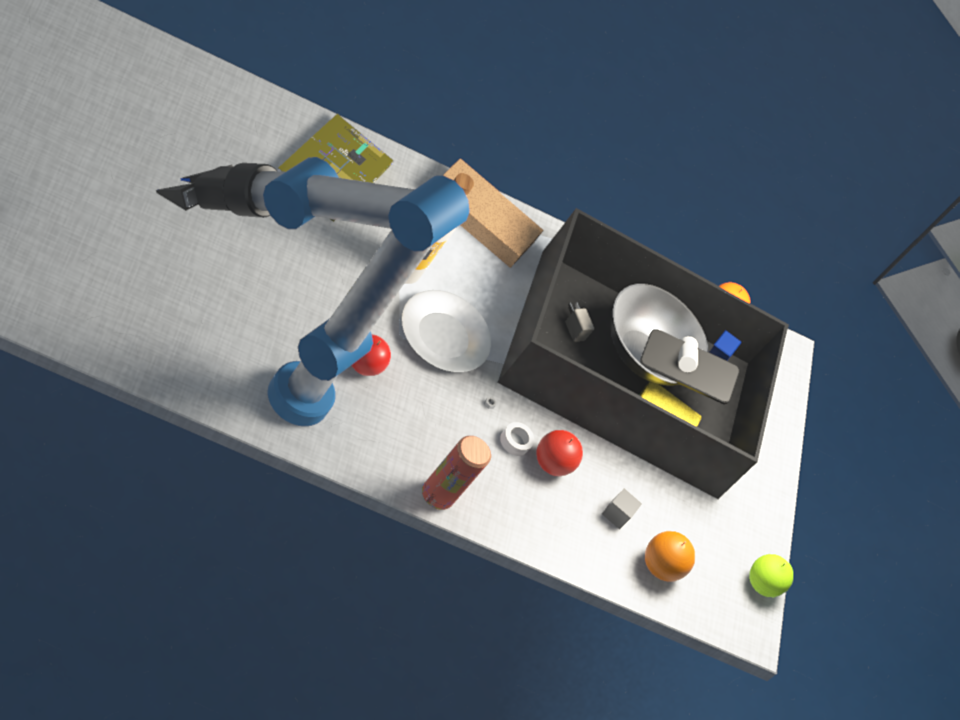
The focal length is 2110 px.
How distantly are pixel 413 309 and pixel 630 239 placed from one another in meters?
0.385

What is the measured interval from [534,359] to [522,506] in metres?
0.225

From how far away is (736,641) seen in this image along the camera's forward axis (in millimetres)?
3175

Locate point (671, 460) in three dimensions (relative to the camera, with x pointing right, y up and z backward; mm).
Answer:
(298, -156, -3273)

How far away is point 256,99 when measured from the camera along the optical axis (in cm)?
334.9

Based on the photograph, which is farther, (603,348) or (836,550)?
(836,550)

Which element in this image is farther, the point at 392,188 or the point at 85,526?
the point at 85,526

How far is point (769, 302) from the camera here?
493.1 cm

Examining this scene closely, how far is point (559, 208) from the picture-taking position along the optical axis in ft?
15.743

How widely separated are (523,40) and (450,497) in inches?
88.32

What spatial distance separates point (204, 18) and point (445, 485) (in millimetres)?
1954

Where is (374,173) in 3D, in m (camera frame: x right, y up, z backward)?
(-0.168, 0.297, -3.351)

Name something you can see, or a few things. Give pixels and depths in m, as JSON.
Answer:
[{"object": "box", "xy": [496, 219], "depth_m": 3.383}, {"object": "bowl", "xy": [645, 316], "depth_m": 3.403}]

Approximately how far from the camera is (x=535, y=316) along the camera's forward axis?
10.574 feet

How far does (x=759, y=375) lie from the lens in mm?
3410

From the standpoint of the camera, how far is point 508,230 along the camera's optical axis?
3.381m

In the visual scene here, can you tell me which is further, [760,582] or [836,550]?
[836,550]

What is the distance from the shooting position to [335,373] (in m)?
2.920
